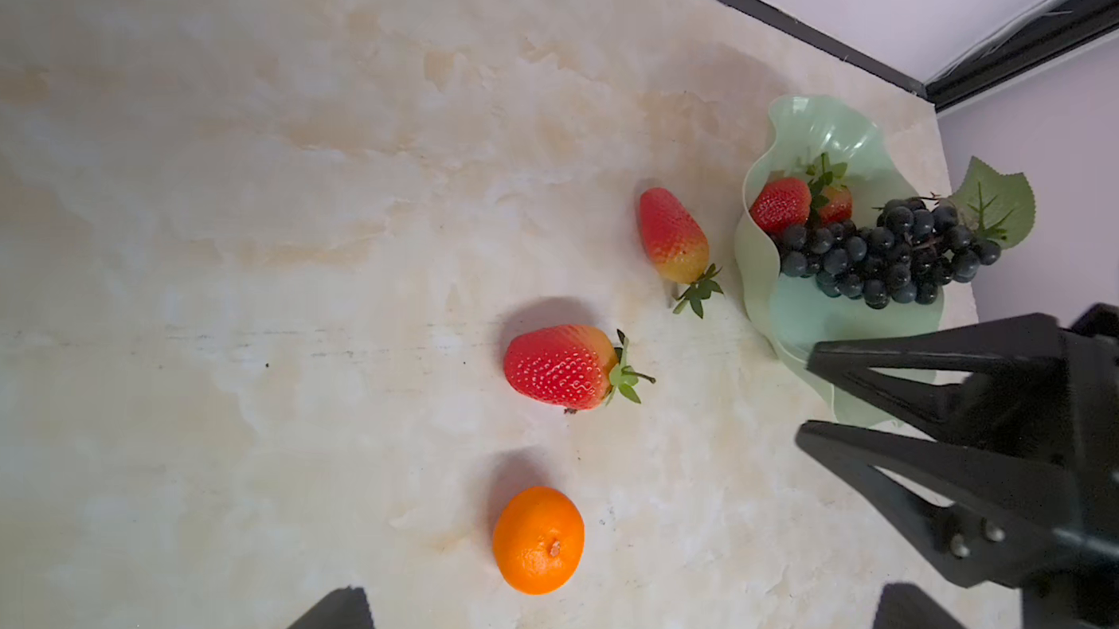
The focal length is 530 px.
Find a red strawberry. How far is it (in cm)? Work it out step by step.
Position in the image: (783, 201)
Edges: (752, 217), (810, 193)
Size in the image = √((810 - 752)² + (217 - 193)²) = 63 px
Actual size ≈ 4.8 cm
Depth = focal length · actual size / size in the image = 530 · 4.8 / 63 = 40.4 cm
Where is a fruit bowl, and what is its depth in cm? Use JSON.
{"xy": [815, 124], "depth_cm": 39.3}
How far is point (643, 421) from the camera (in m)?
0.318
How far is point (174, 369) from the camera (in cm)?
19.6
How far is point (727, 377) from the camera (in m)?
0.366
